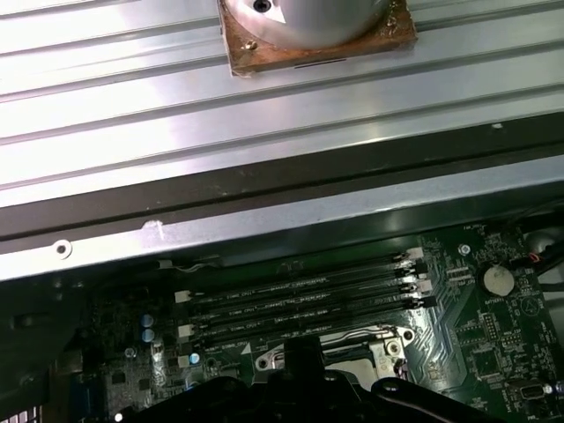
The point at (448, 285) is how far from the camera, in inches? I'd estimate 9.2 inches.
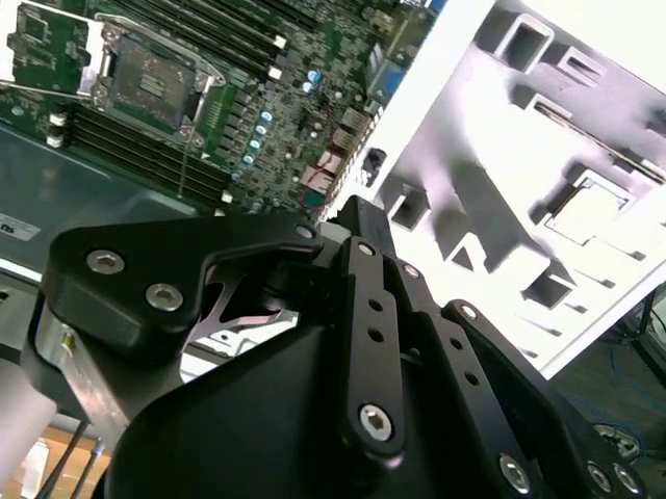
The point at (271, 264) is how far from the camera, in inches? I'd estimate 4.3 inches.
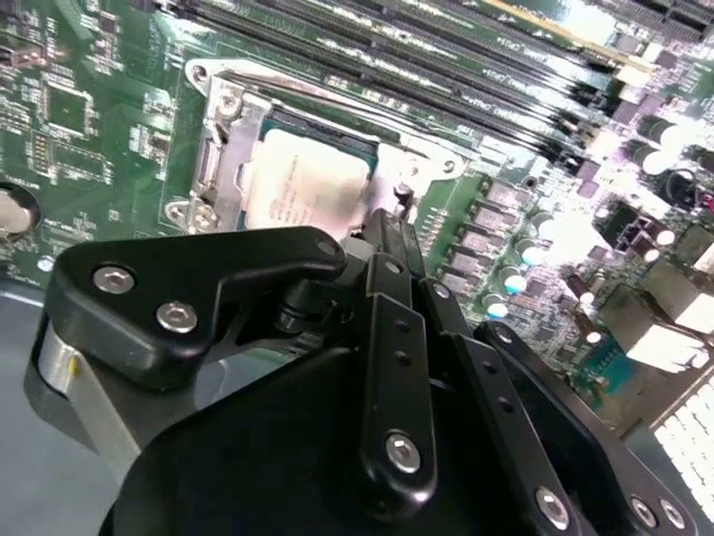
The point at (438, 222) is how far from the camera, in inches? I'd estimate 7.0 inches.
